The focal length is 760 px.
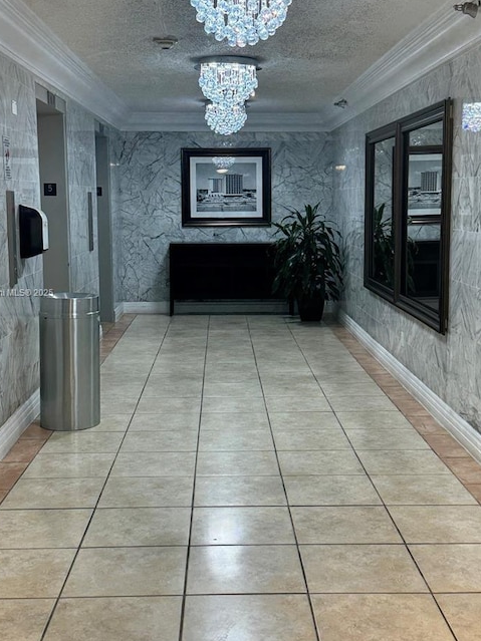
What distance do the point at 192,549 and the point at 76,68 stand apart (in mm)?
4242

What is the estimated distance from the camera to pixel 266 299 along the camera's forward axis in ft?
32.7

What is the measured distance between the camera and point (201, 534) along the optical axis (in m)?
3.45

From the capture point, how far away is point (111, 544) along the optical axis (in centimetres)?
335

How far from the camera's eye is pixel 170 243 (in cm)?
1010

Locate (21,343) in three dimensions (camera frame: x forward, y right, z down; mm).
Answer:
(5023, -1441, 151)

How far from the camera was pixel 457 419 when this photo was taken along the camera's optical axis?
15.6 ft

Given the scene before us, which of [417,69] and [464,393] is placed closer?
[464,393]

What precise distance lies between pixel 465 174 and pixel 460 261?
53 cm

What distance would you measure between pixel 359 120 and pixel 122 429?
4.67m

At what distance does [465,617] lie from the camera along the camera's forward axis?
2.76m

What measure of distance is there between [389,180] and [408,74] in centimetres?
123

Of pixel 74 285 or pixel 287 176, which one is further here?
pixel 287 176

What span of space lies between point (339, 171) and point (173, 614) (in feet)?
24.6

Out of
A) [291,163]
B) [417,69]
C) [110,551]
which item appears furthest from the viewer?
[291,163]

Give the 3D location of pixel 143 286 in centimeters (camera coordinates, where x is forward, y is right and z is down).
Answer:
(1022, -131, -46)

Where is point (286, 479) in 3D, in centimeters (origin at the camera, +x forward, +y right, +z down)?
(411, 25, 85)

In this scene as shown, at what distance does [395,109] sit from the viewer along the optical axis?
645 cm

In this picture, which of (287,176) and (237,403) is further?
(287,176)

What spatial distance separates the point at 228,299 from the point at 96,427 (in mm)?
5066

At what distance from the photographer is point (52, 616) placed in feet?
9.14

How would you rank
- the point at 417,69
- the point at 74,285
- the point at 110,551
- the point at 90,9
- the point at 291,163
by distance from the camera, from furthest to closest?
the point at 291,163, the point at 74,285, the point at 417,69, the point at 90,9, the point at 110,551

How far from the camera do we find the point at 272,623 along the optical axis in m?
2.71
